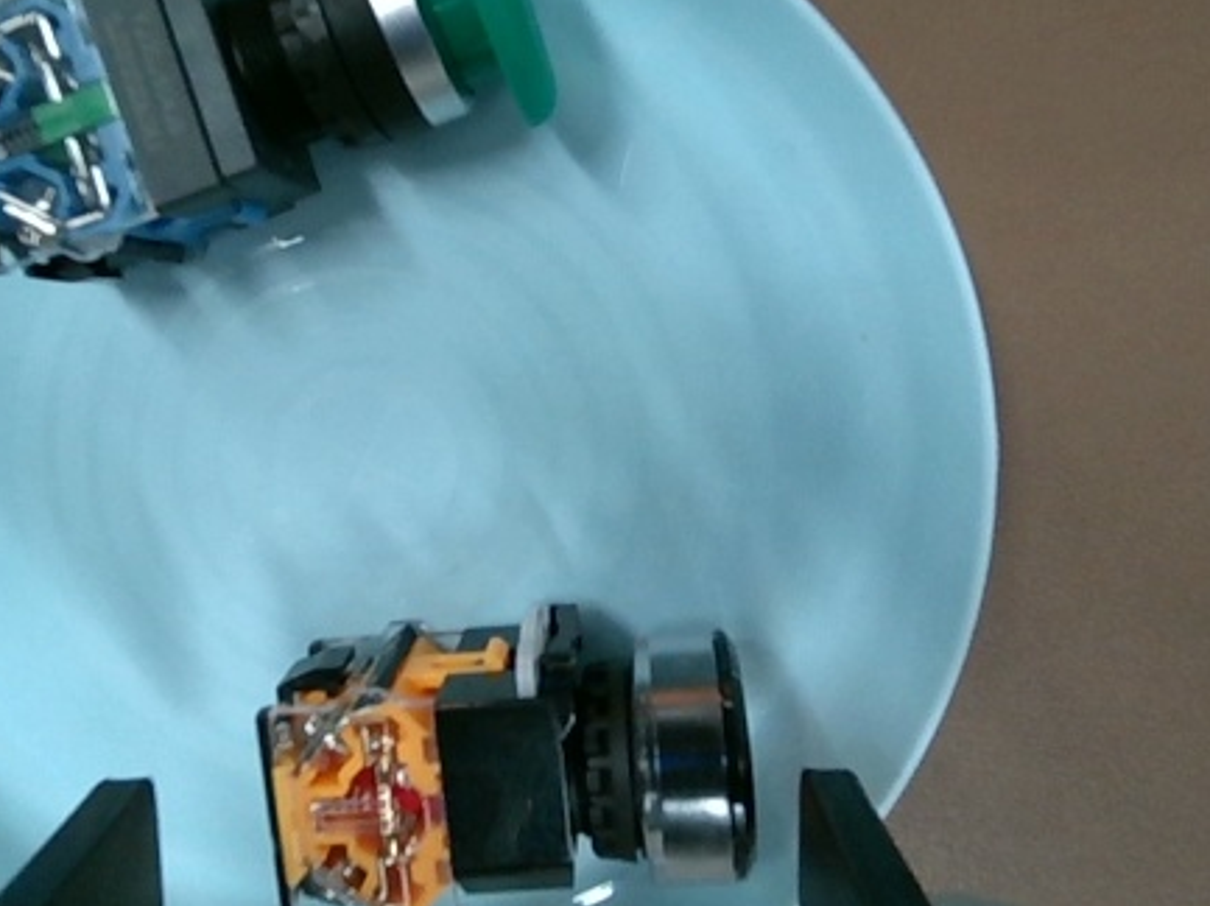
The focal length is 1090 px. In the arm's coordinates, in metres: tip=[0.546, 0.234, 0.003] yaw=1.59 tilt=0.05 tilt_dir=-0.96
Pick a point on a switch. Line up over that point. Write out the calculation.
Switch: at (504, 784)
Going straight down, the gripper lands at: (485, 796)
Error right in the picture ≈ 0.005 m
Error up in the picture ≈ 0.012 m
Picture right, in the arm's axes = (cos(yaw), sin(yaw)) = (cos(1.59), sin(1.59)) = (-0.019, 1.000)
Picture up, in the arm's axes = (-sin(yaw), cos(yaw)) = (-1.000, -0.019)
Move = error right × picture right + error up × picture up = 0.005 × (-0.019, 1.000) + 0.012 × (-1.000, -0.019) = (-0.012, 0.005) m
Goal = tip + move = (0.546, 0.234) + (-0.012, 0.005) = (0.534, 0.239) m
Length of the move = √((-0.012)² + 0.005²) = 0.013 m
Lined up to begin with (within 0.02 m)? 0.013 < 0.02, so yes
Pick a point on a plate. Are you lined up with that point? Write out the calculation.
Plate: at (571, 401)
Going straight down, the gripper lands at: (485, 796)
Error right in the picture ≈ 0.014 m
Error up in the picture ≈ 0.059 m
Picture right, in the arm's axes = (cos(yaw), sin(yaw)) = (cos(1.59), sin(1.59)) = (-0.019, 1.000)
Picture up, in the arm's axes = (-sin(yaw), cos(yaw)) = (-1.000, -0.019)
Move = error right × picture right + error up × picture up = 0.014 × (-0.019, 1.000) + 0.059 × (-1.000, -0.019) = (-0.059, 0.013) m
Goal = tip + move = (0.546, 0.234) + (-0.059, 0.013) = (0.487, 0.247) m
Length of the move = √((-0.059)² + 0.013²) = 0.060 m
Lined up (within 0.02 m)? 0.060 ≥ 0.02, so no
